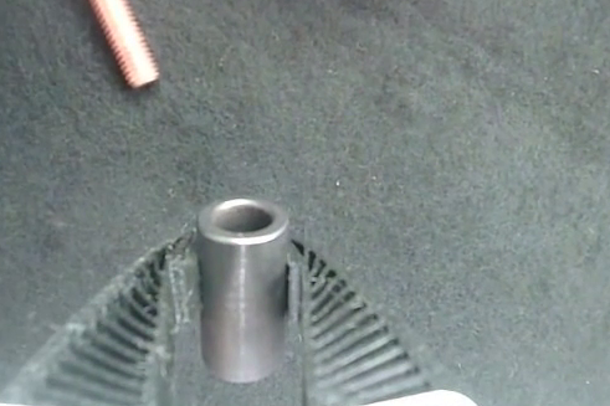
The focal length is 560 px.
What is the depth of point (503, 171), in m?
0.180
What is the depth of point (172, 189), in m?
0.170
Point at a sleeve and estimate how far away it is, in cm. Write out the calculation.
Pixel: (241, 303)
Edges: (242, 199), (242, 383)
Size in the image = 383 - 199 = 184 px
True size ≈ 3.9 cm
Distance = focal length × true size / size in the image = 560 × 3.9 / 184 = 11.9 cm
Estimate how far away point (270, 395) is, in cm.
17.2
